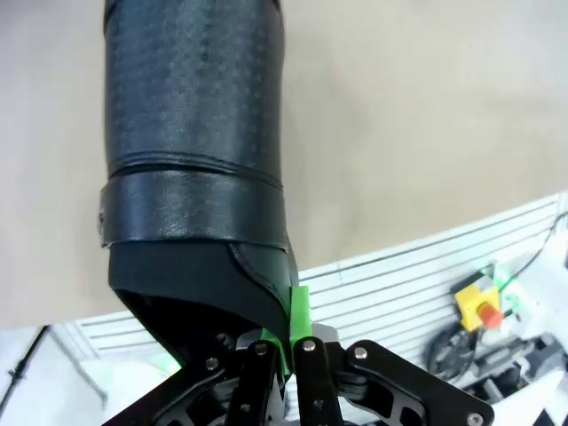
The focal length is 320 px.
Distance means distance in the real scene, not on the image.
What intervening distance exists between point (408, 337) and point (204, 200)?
1.947 feet

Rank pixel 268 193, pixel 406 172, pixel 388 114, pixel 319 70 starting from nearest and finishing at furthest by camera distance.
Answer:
pixel 268 193
pixel 319 70
pixel 388 114
pixel 406 172

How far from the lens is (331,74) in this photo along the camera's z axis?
23.6cm

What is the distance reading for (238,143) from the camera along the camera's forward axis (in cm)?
10.2

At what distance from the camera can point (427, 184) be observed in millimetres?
287

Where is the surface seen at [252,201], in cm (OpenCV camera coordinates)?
(-1.1, -0.6, 10.5)

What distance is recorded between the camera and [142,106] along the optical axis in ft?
0.305

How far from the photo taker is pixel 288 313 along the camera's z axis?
0.403 ft

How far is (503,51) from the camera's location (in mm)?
235

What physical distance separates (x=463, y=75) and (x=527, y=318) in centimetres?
51.6

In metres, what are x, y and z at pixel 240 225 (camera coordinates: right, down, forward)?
(-0.014, 0.002, 0.102)

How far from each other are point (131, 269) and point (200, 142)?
4.5 cm

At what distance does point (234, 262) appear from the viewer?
0.103m

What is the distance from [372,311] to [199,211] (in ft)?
1.619

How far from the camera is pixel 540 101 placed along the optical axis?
0.854ft

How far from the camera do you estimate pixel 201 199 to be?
0.313 ft

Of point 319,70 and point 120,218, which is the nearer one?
point 120,218

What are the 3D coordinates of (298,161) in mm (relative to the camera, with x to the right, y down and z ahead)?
(11, -47, 265)

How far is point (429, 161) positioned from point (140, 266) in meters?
0.266

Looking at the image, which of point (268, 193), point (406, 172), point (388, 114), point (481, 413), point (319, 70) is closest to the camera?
point (481, 413)

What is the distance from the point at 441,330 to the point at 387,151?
47.8cm

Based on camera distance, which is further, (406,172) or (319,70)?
(406,172)

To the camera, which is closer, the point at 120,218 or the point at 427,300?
the point at 120,218
